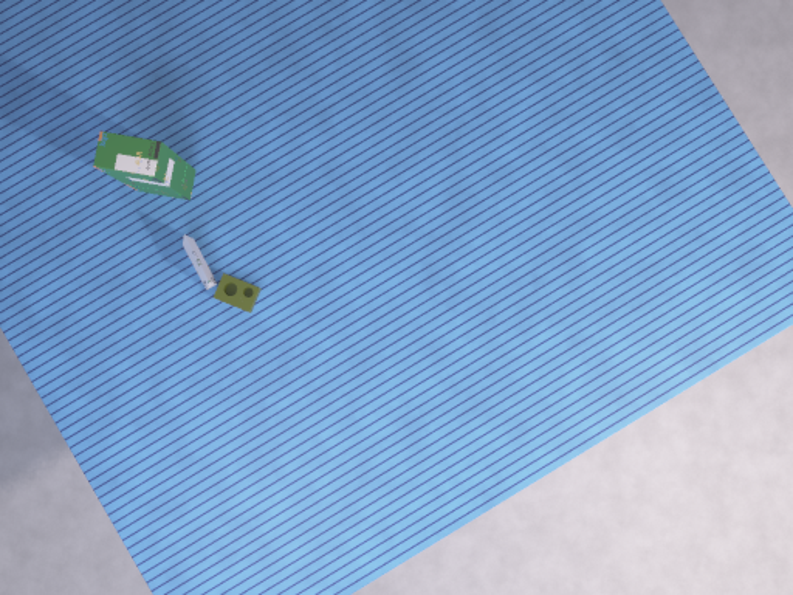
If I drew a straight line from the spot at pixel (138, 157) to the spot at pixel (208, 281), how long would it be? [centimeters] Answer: 21.6 cm.
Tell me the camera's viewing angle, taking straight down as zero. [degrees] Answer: 3 degrees.
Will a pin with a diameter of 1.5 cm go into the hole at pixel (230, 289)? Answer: Yes.
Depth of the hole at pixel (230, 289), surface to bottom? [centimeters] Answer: 1.4 cm.
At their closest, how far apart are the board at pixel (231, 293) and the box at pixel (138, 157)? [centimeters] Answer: 13.2 cm.
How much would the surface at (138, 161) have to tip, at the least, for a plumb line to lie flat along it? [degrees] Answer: 90 degrees.
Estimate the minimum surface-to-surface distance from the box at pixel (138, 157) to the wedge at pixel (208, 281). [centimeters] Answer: 6.2 cm.
